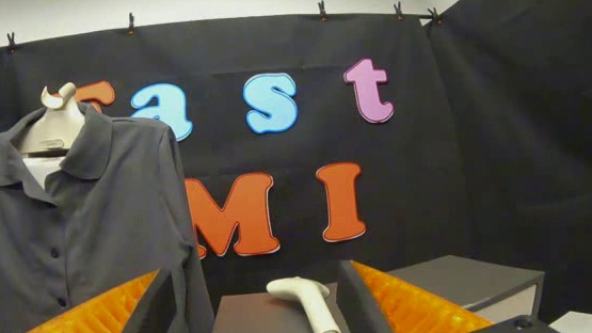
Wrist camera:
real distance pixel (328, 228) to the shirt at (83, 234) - 91.2 cm.
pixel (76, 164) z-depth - 48.1 cm.
